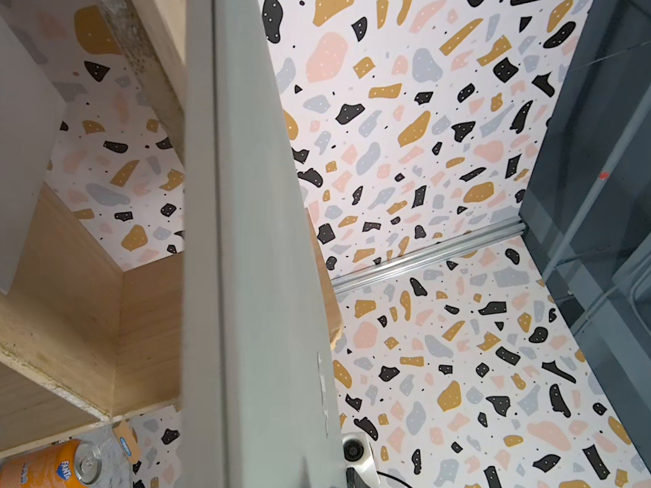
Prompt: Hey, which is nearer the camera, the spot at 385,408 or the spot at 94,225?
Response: the spot at 94,225

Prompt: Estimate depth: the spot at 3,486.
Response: 42.1 cm

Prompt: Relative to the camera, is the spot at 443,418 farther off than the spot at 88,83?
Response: yes

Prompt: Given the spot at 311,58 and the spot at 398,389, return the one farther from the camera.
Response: the spot at 398,389

